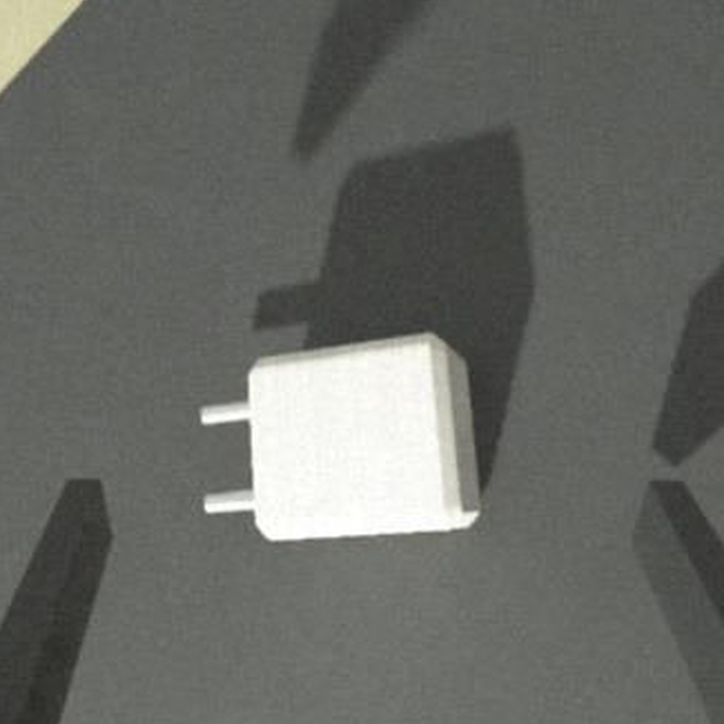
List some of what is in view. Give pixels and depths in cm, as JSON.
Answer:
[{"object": "plug", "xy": [357, 439], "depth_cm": 14.2}]

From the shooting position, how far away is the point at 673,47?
164 mm

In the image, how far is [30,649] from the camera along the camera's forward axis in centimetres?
9.9

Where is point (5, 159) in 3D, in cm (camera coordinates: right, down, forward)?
(-10.1, -5.7, 21.6)

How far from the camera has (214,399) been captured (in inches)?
7.16

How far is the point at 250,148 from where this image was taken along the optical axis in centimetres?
19.1

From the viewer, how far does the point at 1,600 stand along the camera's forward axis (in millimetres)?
191

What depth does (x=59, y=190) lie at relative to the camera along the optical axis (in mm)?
207

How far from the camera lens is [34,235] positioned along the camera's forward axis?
208 mm

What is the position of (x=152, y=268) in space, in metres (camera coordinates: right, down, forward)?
(-0.053, -0.024, 0.194)

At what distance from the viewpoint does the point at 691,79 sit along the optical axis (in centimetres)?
16.1
